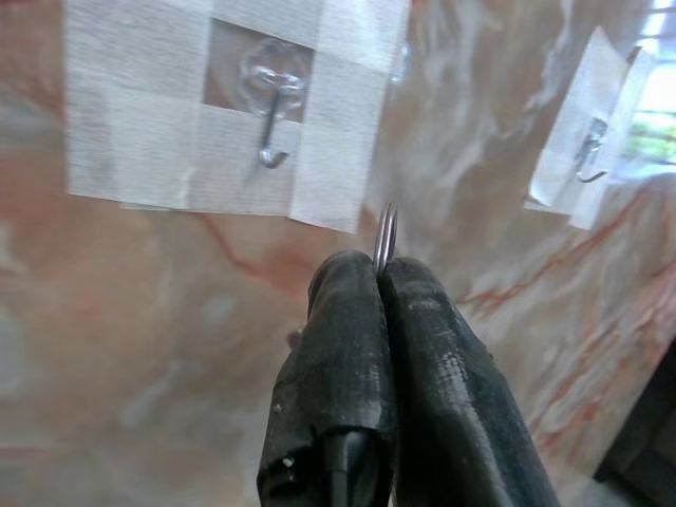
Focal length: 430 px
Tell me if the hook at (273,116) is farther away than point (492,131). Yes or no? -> No.
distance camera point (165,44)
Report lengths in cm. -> Approximately 11.5 centimetres.
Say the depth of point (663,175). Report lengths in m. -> Approximately 0.318 metres.
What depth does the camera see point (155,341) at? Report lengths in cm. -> Approximately 15.1 centimetres.
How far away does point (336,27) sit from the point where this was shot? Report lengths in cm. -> Approximately 13.7 centimetres.
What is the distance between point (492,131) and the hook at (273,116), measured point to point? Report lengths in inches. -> Approximately 4.4 inches.
